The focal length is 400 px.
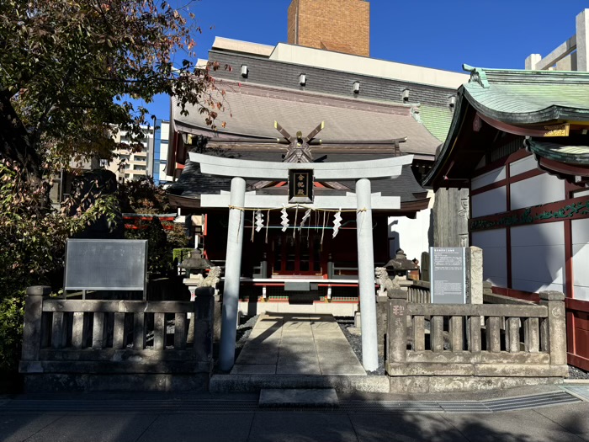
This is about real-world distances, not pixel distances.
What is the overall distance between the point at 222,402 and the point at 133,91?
7178mm

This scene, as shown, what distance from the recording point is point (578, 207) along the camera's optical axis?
6.91 metres

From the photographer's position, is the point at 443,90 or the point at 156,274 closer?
the point at 156,274

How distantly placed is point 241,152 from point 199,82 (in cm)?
440

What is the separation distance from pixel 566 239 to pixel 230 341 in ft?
20.5

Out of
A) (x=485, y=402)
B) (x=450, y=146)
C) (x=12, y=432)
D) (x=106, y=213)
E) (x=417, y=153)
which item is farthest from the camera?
(x=417, y=153)

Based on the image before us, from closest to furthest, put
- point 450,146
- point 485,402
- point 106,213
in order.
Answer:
point 485,402 → point 106,213 → point 450,146

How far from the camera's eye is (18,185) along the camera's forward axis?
6.92 meters

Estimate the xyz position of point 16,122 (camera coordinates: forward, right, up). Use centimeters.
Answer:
(781, -540, 191)

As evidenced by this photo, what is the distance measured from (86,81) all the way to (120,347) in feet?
18.4

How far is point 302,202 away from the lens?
24.9 feet

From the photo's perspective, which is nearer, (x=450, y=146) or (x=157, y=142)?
(x=450, y=146)

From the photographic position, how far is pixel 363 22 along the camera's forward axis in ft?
107

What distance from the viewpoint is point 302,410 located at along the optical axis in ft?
18.4

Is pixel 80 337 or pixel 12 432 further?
pixel 80 337

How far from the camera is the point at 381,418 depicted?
211 inches

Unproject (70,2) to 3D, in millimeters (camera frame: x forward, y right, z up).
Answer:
(7012, -3911, 3801)

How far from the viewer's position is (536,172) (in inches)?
311

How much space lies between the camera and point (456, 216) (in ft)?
45.8

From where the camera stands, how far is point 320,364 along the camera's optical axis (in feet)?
23.5

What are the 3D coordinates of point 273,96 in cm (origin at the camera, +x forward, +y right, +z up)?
(1880, -100, 582)

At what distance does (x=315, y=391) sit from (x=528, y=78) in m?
8.53

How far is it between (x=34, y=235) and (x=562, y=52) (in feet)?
63.3
